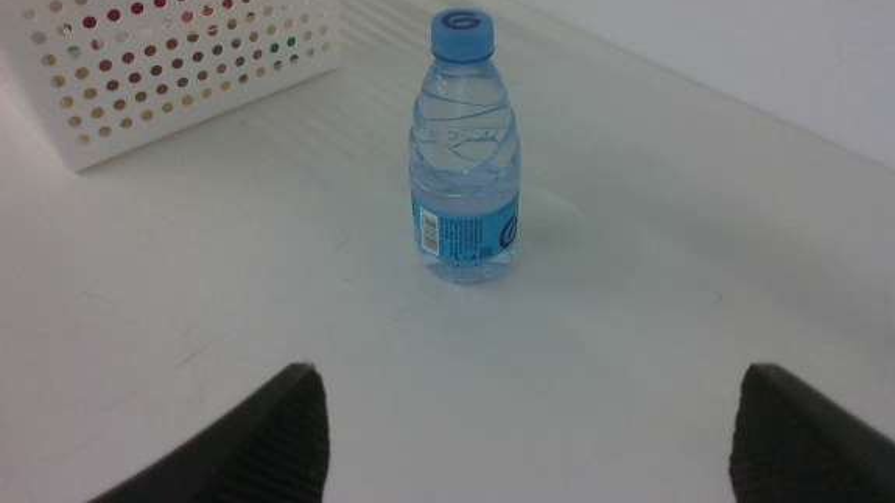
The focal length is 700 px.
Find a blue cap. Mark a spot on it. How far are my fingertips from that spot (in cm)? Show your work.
Where the fingertips would meet: at (537, 409), depth ≈ 11.9 cm
Blue cap: at (461, 25), depth ≈ 34.4 cm
Forward = object depth - fingertip depth = 34.4 - 11.9 = 22.5 cm
Right of the fingertips ≈ -2.5 cm
Down from the fingertips ≈ -12.7 cm
Straight-line distance = sqrt(forward^2 + right^2 + down^2) = sqrt(22.5^2 + (-2.5)^2 + (-12.7)^2) = 26.0 cm
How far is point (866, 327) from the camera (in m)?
0.43
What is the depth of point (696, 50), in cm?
62.8
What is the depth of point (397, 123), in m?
0.57
